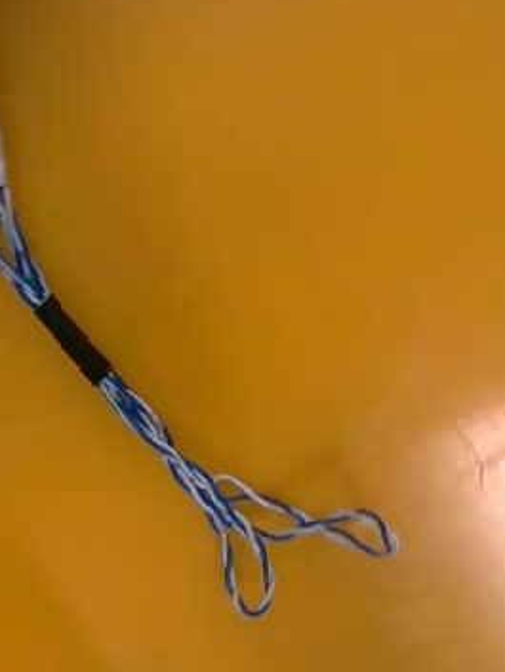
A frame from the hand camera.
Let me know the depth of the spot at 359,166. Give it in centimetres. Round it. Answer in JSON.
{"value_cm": 15}
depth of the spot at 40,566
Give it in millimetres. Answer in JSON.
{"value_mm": 170}
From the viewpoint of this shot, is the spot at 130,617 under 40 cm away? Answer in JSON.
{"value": true}
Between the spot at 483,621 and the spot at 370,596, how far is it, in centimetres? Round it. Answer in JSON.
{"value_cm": 3}
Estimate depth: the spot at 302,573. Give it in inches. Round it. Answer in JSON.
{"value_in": 7}
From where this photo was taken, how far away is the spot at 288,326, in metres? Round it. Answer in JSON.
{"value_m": 0.16}
